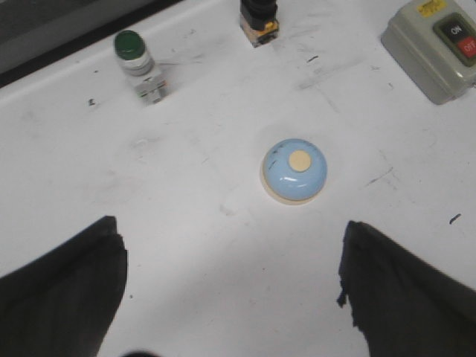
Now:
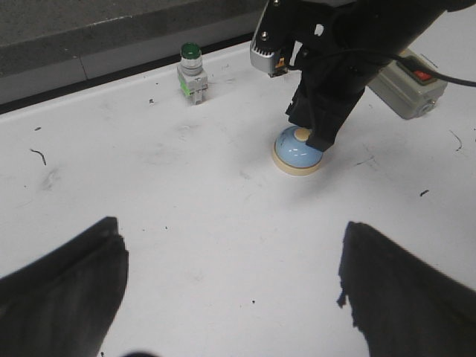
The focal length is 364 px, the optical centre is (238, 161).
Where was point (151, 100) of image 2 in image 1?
[91, 101]
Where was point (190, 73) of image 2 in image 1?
[137, 73]
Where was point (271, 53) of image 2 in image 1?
moved
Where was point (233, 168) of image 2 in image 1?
[211, 201]
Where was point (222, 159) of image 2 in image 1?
[194, 189]
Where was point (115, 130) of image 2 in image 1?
[47, 155]
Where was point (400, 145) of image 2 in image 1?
[428, 146]
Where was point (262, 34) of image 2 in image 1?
moved
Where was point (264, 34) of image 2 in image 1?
moved
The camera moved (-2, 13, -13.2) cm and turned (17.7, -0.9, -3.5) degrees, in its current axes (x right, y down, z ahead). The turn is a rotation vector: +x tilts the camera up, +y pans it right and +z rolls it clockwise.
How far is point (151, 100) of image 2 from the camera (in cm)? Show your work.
Match in image 1: (91, 101)
Lens distortion: small
With the camera's turn undone = (91, 101) rotated by (-17.7, 0.9, 3.5) degrees = (99, 206)
Shift in y = 206 − 100 = 106 px
Pixels from centre = 206 − 161 = 45 px
Depth = (focal length × move down − pixels from centre × move ahead) / shift = (364 × 13 − 45 × (-13.2)) / 106 = (4732 − (-594)) / 106 = 5326 / 106 = 50.2 cm
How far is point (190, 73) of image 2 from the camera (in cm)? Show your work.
Match in image 1: (137, 73)
Lens distortion: small
With the camera's turn undone = (137, 73) rotated by (-17.7, 0.9, 3.5) degrees = (148, 182)
Shift in y = 182 − 73 = 109 px
Pixels from centre = 182 − 161 = 21 px
Depth = (focal length × move down − pixels from centre × move ahead) / shift = (364 × 13 − 21 × (-13.2)) / 109 = (4732 − (-277.2)) / 109 = 5009.2 / 109 = 46.0 cm
